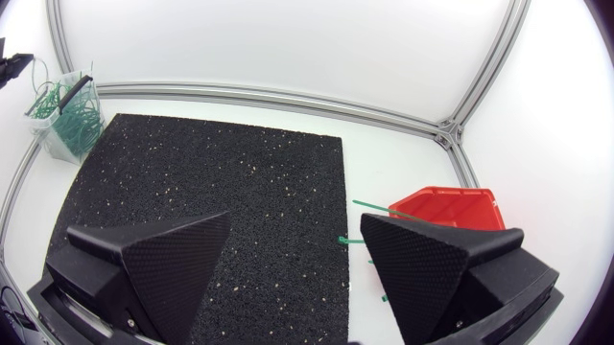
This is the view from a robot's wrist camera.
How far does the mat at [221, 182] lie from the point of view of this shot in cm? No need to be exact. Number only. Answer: 37
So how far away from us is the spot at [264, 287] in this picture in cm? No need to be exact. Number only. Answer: 27
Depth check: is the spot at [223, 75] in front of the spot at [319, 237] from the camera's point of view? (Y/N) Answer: N.
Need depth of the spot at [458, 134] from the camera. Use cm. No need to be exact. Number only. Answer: 52
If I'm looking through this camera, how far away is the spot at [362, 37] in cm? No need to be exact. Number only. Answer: 41
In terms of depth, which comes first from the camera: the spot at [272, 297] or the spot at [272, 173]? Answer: spot at [272, 297]
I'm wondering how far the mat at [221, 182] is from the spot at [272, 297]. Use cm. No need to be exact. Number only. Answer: 21
